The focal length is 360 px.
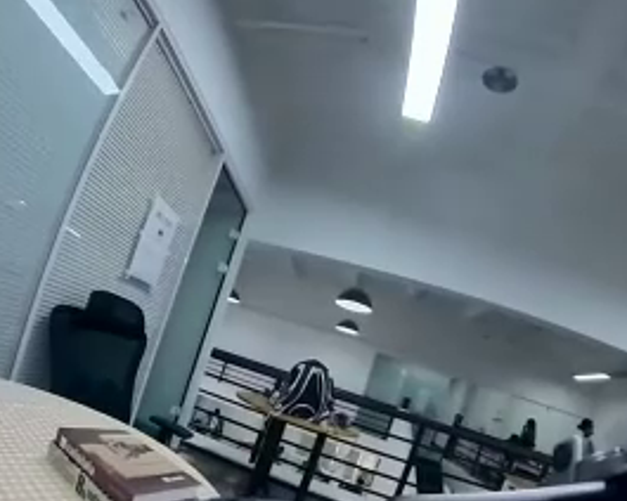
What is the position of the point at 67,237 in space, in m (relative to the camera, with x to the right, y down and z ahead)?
(-0.968, -0.092, 1.227)

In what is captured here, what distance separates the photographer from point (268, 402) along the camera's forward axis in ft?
7.538

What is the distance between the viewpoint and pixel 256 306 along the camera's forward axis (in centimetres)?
491.5

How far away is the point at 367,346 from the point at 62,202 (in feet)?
13.584

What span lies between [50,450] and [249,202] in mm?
2926

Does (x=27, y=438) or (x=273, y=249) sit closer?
(x=27, y=438)

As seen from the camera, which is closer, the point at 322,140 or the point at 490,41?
the point at 490,41

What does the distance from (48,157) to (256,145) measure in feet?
7.106

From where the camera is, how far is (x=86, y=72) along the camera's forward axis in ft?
3.884

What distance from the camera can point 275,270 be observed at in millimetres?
4971

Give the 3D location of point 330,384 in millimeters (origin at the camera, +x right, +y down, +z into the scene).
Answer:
(133, 865, 2267)

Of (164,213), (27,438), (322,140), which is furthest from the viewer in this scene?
(322,140)

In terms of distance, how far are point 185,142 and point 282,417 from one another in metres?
1.801

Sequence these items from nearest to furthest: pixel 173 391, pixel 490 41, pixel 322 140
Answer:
pixel 490 41, pixel 173 391, pixel 322 140

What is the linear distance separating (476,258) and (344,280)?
6.505 ft

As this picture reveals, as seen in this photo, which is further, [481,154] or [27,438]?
[481,154]

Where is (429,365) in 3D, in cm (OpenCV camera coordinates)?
(155.0, 143.0, 456.6)

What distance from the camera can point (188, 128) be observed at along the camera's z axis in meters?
2.047

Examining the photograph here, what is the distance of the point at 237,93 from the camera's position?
8.356 ft

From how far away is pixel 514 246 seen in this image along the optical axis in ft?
11.017

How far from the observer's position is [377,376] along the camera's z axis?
451.2 centimetres

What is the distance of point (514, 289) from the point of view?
3.223m

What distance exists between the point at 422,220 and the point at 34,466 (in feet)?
11.332
